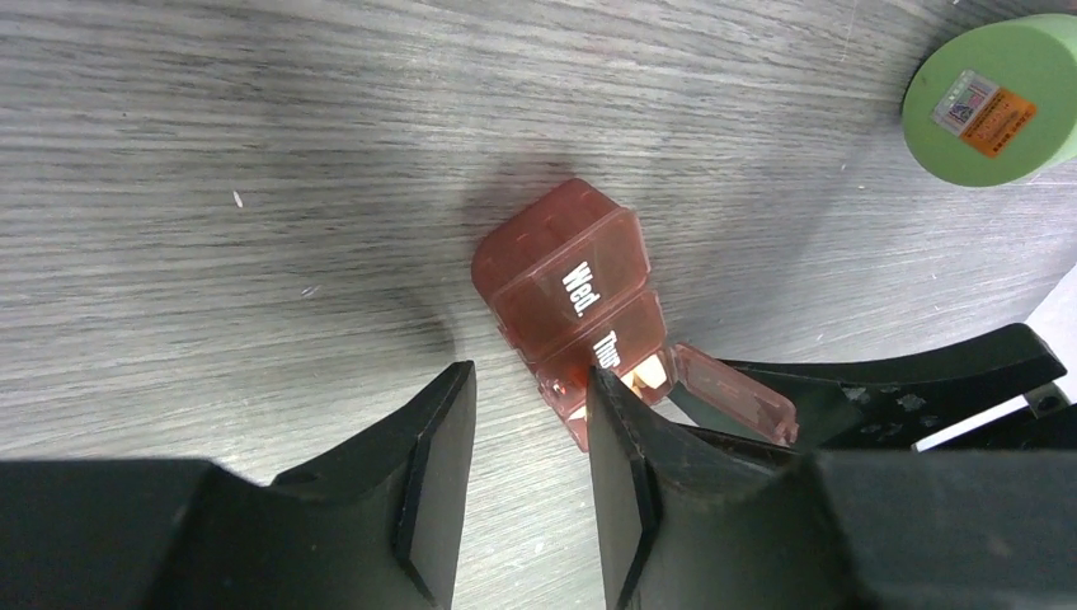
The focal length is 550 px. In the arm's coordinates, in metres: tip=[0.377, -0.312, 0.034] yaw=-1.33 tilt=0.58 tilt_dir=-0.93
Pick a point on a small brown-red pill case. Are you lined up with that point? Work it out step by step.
Small brown-red pill case: pixel (572, 285)
Going straight down, the gripper lands at: (526, 373)
Error right in the image: about 0.007 m
Error up in the image: about 0.032 m
Image right, in the arm's axes = (cos(yaw), sin(yaw)) = (cos(-1.33), sin(-1.33)) = (0.238, -0.971)
Image up, in the arm's axes = (-sin(yaw), cos(yaw)) = (0.971, 0.238)
Move = error right * image right + error up * image up = 0.007 * (0.238, -0.971) + 0.032 * (0.971, 0.238) = (0.033, 0.001) m
Goal = tip + move = (0.377, -0.312) + (0.033, 0.001) = (0.410, -0.311) m
Length of the move = sqrt(0.033^2 + 0.001^2) = 0.033 m
Lined up (within 0.02 m)? 0.033 >= 0.02, so no
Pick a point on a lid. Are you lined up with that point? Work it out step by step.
Lid: pixel (737, 395)
Going straight down, the gripper lands at: (526, 373)
Error right in the image: about 0.059 m
Error up in the image: about -0.018 m
Image right, in the arm's axes = (cos(yaw), sin(yaw)) = (cos(-1.33), sin(-1.33)) = (0.238, -0.971)
Image up, in the arm's axes = (-sin(yaw), cos(yaw)) = (0.971, 0.238)
Move = error right * image right + error up * image up = 0.059 * (0.238, -0.971) + (-0.018) * (0.971, 0.238) = (-0.003, -0.062) m
Goal = tip + move = (0.377, -0.312) + (-0.003, -0.062) = (0.374, -0.374) m
Length of the move = sqrt((-0.003)^2 + (-0.062)^2) = 0.062 m
Lined up (within 0.02 m)? 0.062 >= 0.02, so no
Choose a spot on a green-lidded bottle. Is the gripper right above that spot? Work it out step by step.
Green-lidded bottle: pixel (1005, 102)
Going straight down, the gripper lands at: (526, 373)
Error right in the image: about 0.160 m
Error up in the image: about 0.055 m
Image right, in the arm's axes = (cos(yaw), sin(yaw)) = (cos(-1.33), sin(-1.33)) = (0.238, -0.971)
Image up, in the arm's axes = (-sin(yaw), cos(yaw)) = (0.971, 0.238)
Move = error right * image right + error up * image up = 0.160 * (0.238, -0.971) + 0.055 * (0.971, 0.238) = (0.091, -0.142) m
Goal = tip + move = (0.377, -0.312) + (0.091, -0.142) = (0.468, -0.454) m
Length of the move = sqrt(0.091^2 + (-0.142)^2) = 0.169 m
Lined up (within 0.02 m)? 0.169 >= 0.02, so no
